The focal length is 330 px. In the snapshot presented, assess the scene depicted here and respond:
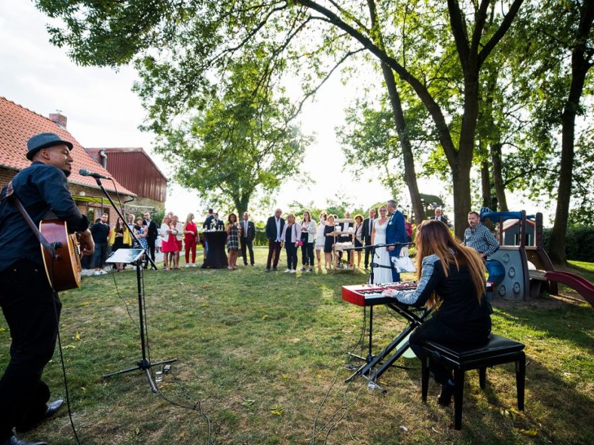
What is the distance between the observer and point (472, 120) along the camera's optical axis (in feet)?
28.6

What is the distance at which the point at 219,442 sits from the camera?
249cm

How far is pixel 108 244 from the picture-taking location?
1205 cm

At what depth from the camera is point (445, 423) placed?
2763mm

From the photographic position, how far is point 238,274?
1097 centimetres

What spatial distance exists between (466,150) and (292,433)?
8.43 metres

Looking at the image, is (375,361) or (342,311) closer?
(375,361)

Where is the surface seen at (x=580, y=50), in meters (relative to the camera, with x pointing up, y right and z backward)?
(4.87, 8.03, -9.51)

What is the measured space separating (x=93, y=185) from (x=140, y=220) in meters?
6.04

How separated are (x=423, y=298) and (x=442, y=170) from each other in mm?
17071

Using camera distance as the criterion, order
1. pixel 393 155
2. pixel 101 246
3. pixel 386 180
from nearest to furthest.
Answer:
pixel 101 246, pixel 393 155, pixel 386 180

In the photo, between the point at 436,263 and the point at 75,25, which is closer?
the point at 436,263

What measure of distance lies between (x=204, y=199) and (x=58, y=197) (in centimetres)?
3696

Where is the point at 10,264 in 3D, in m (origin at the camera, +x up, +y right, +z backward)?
(-0.29, -1.94, -2.26)

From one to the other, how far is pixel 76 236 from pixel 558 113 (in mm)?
13043

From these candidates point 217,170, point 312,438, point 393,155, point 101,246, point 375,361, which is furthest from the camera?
point 393,155

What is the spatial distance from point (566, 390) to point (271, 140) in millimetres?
7834

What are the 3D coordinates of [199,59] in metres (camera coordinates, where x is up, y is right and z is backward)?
(3.90, -2.35, -8.15)

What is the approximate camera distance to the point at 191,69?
817cm

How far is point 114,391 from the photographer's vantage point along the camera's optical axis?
3.25 metres

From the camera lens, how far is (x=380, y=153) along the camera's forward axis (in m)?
14.2

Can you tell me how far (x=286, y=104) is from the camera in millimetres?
9762

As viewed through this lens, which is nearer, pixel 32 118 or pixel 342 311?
pixel 342 311
